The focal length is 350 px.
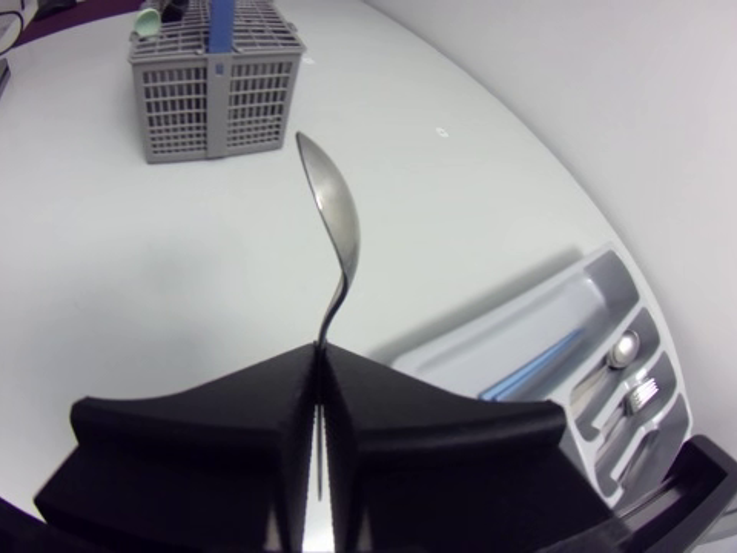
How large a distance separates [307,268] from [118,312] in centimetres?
15.3

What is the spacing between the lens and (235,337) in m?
0.231

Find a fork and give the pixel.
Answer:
(641,394)

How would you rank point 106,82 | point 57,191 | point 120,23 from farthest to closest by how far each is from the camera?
point 120,23 > point 106,82 > point 57,191

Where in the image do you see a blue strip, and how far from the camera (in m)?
[538,366], 0.299 m

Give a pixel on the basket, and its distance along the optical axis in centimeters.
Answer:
[217, 96], 23.9 centimeters

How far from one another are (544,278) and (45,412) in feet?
1.599

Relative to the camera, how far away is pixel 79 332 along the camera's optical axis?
0.610ft

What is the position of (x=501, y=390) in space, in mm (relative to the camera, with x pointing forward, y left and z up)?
(272, -115, -97)

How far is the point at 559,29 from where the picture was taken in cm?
44.9

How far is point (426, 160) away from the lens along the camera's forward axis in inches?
16.07

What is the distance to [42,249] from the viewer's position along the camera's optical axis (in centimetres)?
19.8

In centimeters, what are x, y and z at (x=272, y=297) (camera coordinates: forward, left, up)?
(25.5, 7.2, -1.6)

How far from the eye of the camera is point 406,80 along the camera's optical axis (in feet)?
1.706

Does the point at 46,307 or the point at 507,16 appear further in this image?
the point at 507,16

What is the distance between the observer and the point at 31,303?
0.176 m

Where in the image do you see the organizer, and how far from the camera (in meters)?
[582,301], 0.377 meters

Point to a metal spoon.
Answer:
[335,231]

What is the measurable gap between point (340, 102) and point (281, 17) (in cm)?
16.0

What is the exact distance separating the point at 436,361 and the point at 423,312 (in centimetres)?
4.5

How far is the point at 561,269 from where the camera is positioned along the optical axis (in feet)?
1.291

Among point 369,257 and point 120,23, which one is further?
point 120,23
